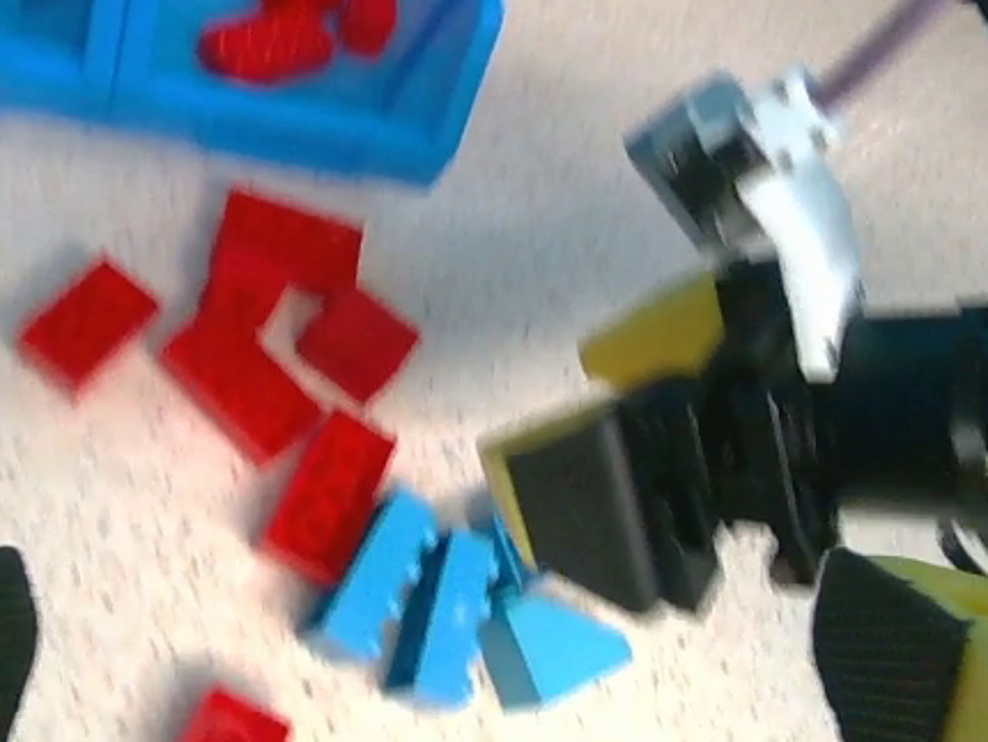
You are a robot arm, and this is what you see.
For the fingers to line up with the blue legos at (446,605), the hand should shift 9 mm right.
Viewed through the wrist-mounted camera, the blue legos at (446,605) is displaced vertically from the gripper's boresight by 193 mm down.
